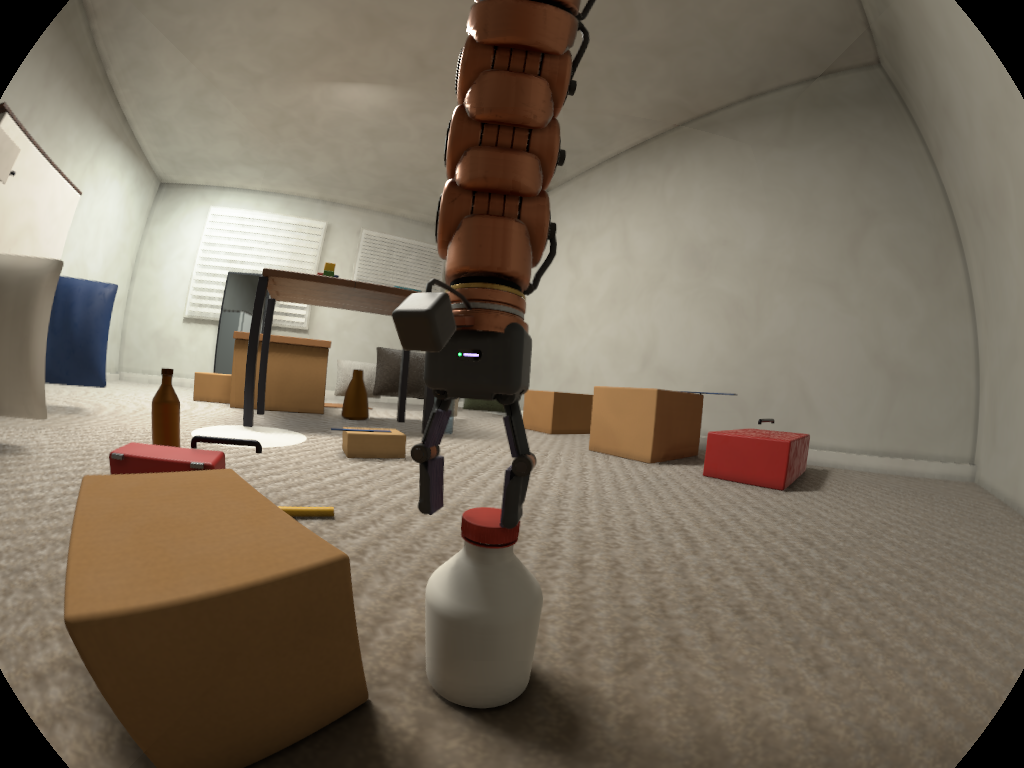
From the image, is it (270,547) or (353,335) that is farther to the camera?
(353,335)

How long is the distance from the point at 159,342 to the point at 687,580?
201.58 inches

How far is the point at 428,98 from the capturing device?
2.17 m

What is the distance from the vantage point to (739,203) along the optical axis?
183.4cm

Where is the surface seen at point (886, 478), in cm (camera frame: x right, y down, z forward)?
(172.9, 43.6, 92.3)

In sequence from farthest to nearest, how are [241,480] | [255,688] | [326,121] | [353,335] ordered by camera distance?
1. [353,335]
2. [326,121]
3. [241,480]
4. [255,688]

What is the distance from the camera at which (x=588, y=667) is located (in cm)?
27.7

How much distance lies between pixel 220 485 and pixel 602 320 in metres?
2.92

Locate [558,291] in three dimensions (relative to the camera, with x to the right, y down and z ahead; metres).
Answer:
(0.463, -0.921, 3.415)

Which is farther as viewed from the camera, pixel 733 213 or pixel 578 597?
pixel 733 213

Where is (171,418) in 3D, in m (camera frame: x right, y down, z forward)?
(-0.982, 0.100, 0.678)

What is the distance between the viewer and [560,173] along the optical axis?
3.25 m

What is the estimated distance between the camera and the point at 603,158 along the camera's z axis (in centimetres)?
288.2

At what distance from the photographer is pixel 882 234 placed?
103.6 centimetres

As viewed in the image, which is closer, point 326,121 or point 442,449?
point 442,449

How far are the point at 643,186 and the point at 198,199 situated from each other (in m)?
5.19

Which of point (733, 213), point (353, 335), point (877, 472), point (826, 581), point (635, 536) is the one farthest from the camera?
point (353, 335)

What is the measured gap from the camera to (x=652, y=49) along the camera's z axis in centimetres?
145.9

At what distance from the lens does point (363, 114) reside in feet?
7.52

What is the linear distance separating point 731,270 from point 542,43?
2308mm

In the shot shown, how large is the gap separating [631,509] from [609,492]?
163 mm

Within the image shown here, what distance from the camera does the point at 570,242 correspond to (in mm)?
3301

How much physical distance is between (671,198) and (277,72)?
3331 millimetres
